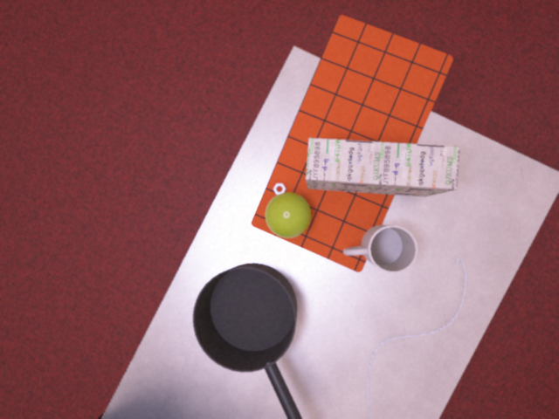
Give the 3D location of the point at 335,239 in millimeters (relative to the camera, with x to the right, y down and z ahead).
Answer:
(103, 55, 736)

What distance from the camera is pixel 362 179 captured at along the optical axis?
57.0 cm

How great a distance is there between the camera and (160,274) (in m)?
1.48

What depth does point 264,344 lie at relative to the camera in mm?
738

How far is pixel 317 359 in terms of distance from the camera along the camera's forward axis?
0.73 m

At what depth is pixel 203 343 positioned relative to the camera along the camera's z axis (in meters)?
0.67

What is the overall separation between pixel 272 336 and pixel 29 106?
4.582 ft

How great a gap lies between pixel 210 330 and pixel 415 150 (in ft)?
1.51

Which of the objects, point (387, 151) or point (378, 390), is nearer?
point (387, 151)

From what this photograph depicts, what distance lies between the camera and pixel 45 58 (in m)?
1.55

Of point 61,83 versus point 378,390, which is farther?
point 61,83

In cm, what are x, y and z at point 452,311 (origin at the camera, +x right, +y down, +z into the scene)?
(30.7, 18.0, 71.4)

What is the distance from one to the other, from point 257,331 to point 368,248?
0.868 ft

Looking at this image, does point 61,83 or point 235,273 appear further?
point 61,83

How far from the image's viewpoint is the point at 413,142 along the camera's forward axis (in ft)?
2.39

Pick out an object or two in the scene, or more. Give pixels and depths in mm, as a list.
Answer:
- mug (387,248): 723 mm
- pot (249,323): 742 mm
- box (382,167): 568 mm

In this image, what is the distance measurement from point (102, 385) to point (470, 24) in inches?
72.97

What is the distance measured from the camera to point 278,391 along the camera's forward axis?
637 mm
